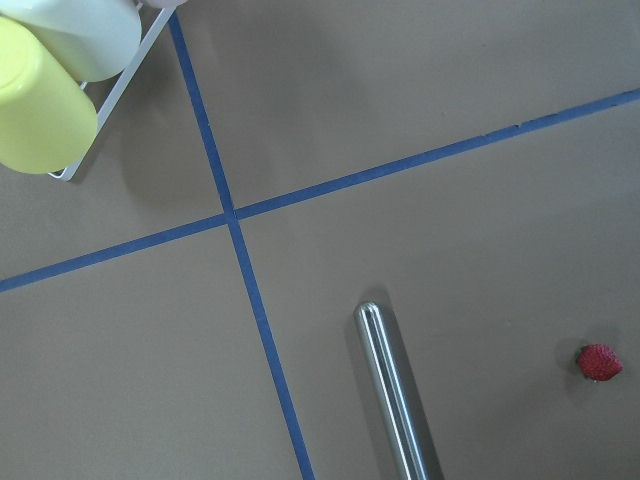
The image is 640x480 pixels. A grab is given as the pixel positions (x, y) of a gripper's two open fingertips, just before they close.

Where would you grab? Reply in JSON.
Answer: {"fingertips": [[580, 388], [599, 331]]}

